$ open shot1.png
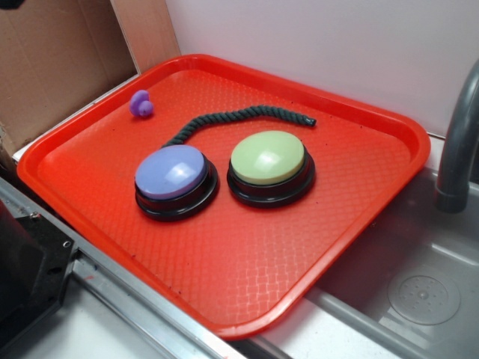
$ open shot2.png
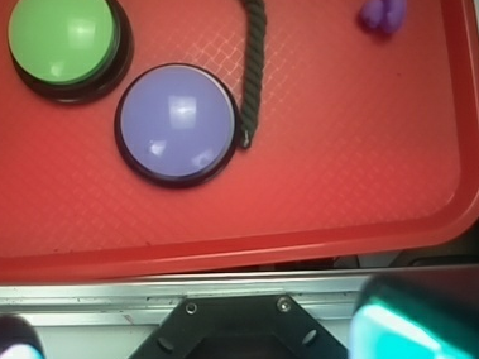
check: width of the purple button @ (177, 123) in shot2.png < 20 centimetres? Yes.
